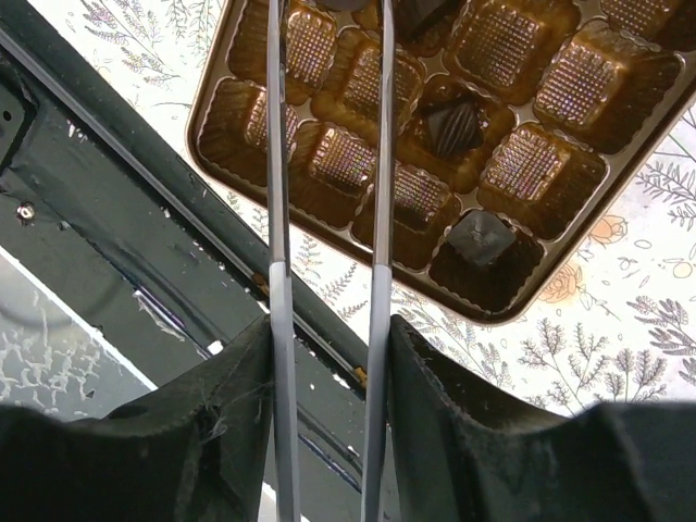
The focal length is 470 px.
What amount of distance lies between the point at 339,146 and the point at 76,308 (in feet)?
0.78

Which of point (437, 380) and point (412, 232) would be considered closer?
point (437, 380)

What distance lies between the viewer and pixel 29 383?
38.6cm

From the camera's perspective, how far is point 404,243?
0.789 feet

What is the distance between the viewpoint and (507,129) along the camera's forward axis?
234 millimetres

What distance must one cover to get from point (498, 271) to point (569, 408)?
11.8 cm

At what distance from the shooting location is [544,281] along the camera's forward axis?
211 millimetres

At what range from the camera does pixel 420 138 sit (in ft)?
0.76

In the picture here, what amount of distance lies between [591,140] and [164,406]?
0.22 meters

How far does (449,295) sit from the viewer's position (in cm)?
23.3

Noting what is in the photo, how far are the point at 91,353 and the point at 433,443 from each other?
0.36 meters

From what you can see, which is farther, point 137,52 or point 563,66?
point 137,52

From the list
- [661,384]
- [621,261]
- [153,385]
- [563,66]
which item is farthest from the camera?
[153,385]

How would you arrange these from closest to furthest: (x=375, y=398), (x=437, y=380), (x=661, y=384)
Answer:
(x=437, y=380) → (x=375, y=398) → (x=661, y=384)

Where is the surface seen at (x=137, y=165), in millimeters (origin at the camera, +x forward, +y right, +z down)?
(303, -138, -62)

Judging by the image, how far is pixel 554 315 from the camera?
0.28m

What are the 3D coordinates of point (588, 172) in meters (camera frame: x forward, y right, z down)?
(0.212, 0.107, -0.039)

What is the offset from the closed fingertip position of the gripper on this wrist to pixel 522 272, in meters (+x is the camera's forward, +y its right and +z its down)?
(0.077, 0.089, -0.015)

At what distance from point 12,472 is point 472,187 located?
0.23 meters

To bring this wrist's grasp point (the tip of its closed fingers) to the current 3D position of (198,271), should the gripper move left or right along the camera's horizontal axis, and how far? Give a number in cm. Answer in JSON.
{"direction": "left", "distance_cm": 9.6}

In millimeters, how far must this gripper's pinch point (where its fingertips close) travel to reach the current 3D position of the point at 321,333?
172

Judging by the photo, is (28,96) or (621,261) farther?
(28,96)

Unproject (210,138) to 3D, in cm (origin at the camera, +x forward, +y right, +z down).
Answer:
(23.0, -6.8, -6.0)

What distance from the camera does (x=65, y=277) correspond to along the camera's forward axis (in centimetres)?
33.5

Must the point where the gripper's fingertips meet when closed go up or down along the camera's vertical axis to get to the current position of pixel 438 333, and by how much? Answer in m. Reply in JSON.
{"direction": "down", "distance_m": 0.025}

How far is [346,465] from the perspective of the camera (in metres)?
0.35
